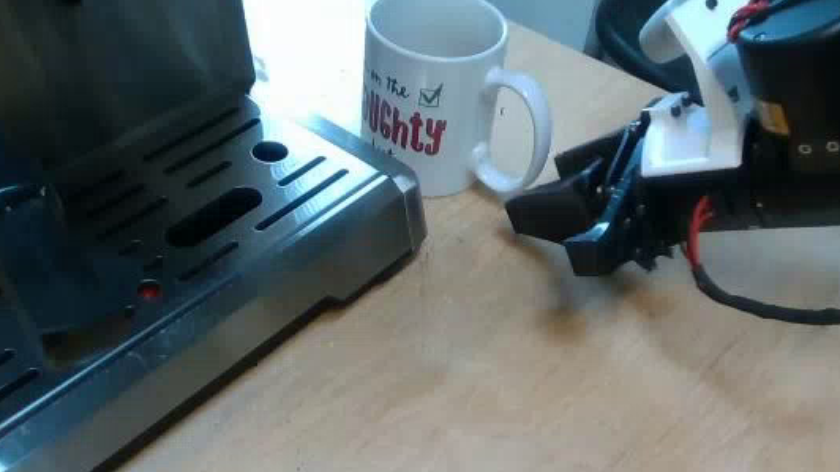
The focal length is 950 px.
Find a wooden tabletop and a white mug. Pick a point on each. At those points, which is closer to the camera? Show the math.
Wooden tabletop: pixel (517, 449), depth ≈ 45.1 cm
White mug: pixel (430, 93), depth ≈ 52.0 cm
Depths: 45.1 < 52.0
Closer: wooden tabletop
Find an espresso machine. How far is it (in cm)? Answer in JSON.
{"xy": [153, 245], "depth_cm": 44.0}
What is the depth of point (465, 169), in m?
0.56
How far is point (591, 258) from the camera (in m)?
0.45
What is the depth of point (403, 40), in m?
0.57
